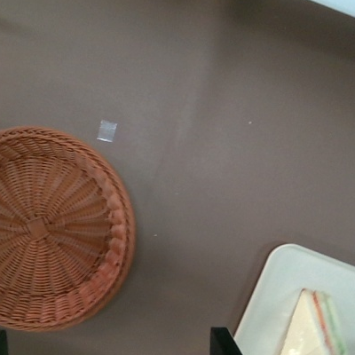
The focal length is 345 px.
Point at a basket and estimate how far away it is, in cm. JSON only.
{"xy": [34, 226], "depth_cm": 53.0}
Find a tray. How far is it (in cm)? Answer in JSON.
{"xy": [262, 300], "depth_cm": 53.5}
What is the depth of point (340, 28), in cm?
50.3
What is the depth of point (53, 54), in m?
0.521
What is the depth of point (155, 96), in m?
0.521
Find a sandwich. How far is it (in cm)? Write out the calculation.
Position in the image: (313, 339)
Opposite edges: (282, 344), (341, 335)
Apparent span = sqrt((341 - 282)^2 + (344 - 335)^2) = 60 px
Physical span: about 9.1 cm
Depth = focal length * physical span / apparent span = 345 * 9.1 / 60 = 52.3 cm
